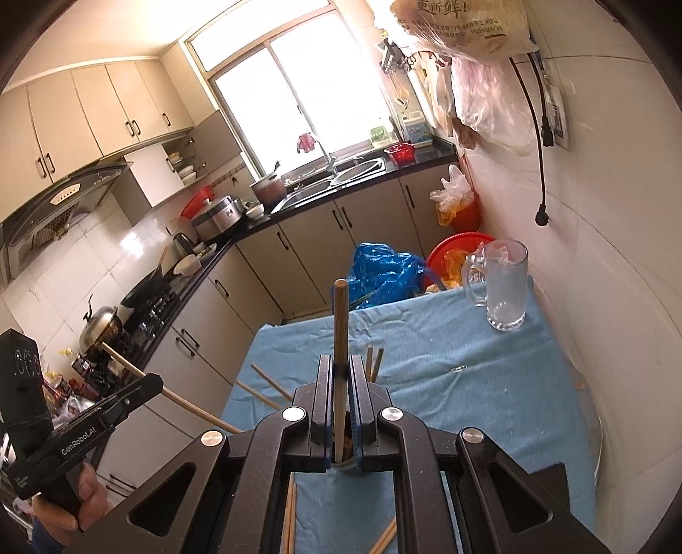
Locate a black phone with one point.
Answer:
(567,503)

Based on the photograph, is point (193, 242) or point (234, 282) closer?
point (234, 282)

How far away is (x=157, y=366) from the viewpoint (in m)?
0.900

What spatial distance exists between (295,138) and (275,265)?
0.974 meters

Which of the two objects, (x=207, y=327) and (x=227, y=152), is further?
(x=227, y=152)

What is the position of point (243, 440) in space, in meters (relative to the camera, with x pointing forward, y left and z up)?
(0.069, 0.029, -0.046)

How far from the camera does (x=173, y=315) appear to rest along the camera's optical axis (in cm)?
104.4

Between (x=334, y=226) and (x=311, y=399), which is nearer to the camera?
(x=311, y=399)

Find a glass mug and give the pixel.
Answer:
(503, 289)

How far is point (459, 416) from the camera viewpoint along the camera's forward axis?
33.6cm

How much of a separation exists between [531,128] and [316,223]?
122.9cm

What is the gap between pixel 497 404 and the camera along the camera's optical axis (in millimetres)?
319

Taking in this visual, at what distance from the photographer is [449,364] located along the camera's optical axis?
0.411 m

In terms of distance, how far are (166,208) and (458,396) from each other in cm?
214.5

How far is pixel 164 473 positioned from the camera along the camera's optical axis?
0.047 m

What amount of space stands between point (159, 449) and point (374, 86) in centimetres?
238.0

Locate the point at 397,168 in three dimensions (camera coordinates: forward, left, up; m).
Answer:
(1.220, -0.317, 0.655)

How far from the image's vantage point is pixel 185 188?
160.6 centimetres

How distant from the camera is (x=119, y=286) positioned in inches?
46.98
